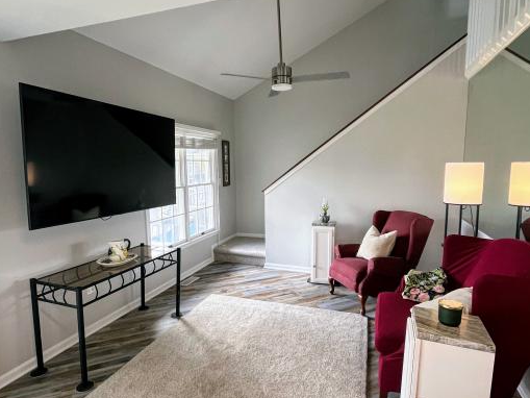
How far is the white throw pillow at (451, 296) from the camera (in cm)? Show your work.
Edges: (417, 305), (472, 304)
Physical size ≈ 29.1 cm
Apparent size = sqrt((472 - 417)^2 + (305 - 304)^2) = 55 px
Focal length ≈ 340 px
Distance = focal length * physical size / apparent size = 340 * 29.1 / 55 = 179.9 cm
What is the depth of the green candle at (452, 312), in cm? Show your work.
Edges: (451, 300), (451, 327)
Physical size ≈ 12.3 cm
Apparent size = 327 - 300 = 27 px
Distance = focal length * physical size / apparent size = 340 * 12.3 / 27 = 154.9 cm
